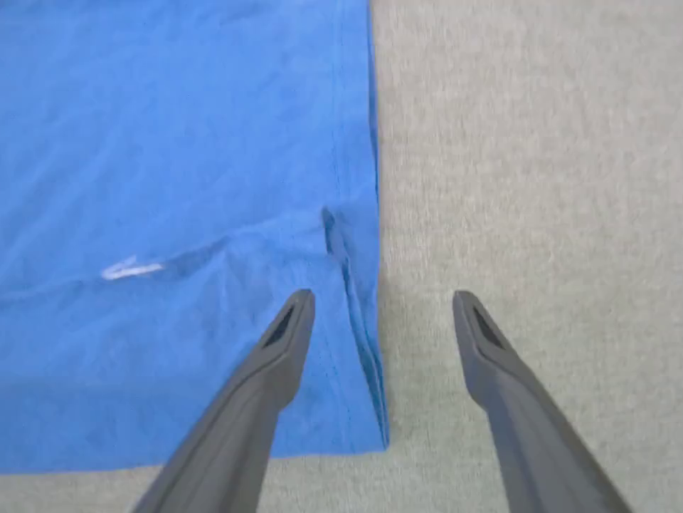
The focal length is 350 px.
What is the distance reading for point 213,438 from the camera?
0.066m

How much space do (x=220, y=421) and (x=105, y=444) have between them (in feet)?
0.421

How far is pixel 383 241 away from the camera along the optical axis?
155 millimetres

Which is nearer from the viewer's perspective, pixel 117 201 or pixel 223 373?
pixel 223 373

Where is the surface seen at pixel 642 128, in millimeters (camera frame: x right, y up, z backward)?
(149, 64, -154)

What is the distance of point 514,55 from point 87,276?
0.757ft

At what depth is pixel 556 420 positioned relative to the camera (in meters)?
0.061

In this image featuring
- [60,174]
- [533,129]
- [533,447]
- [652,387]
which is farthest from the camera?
[60,174]

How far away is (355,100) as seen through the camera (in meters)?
0.171

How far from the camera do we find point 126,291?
0.534 ft

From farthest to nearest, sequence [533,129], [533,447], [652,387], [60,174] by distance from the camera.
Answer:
1. [60,174]
2. [533,129]
3. [652,387]
4. [533,447]

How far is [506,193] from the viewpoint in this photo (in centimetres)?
15.2

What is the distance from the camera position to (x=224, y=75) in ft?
0.602

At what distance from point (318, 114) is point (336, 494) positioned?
0.171 metres

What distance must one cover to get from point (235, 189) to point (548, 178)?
14.4 cm

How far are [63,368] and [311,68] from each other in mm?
176

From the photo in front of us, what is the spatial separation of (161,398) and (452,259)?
136mm

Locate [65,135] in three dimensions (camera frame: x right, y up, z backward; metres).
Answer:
(-0.136, 0.060, -0.186)

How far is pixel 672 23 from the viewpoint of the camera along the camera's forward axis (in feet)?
0.563

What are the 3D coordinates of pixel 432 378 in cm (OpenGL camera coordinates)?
(3.8, -5.2, -14.5)

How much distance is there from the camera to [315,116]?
171 millimetres

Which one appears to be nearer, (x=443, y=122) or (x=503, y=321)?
(x=503, y=321)

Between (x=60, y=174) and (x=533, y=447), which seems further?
(x=60, y=174)
